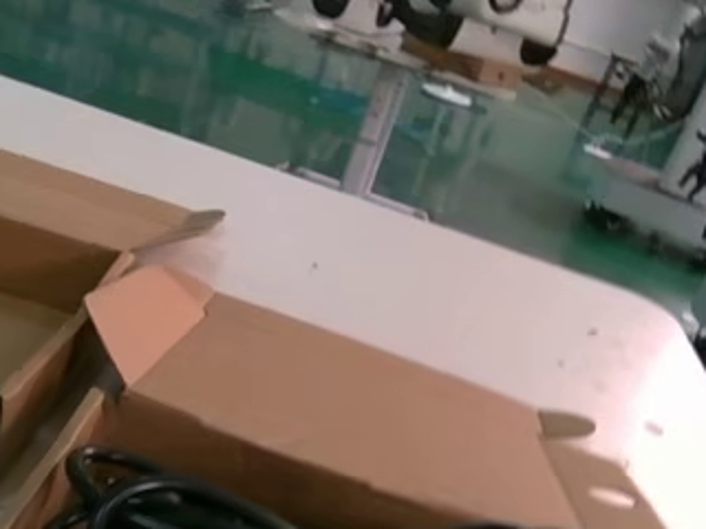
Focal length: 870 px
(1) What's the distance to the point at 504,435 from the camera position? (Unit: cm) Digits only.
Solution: 50.8
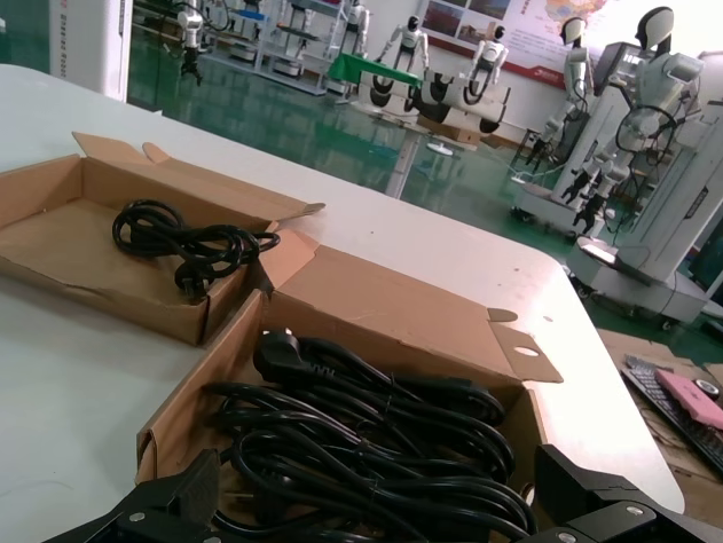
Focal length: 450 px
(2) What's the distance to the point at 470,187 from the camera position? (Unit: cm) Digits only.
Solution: 342.1
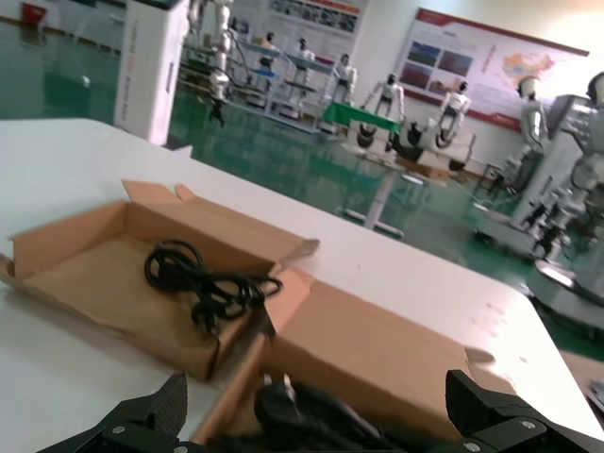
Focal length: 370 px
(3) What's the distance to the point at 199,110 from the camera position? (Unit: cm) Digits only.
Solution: 413.2
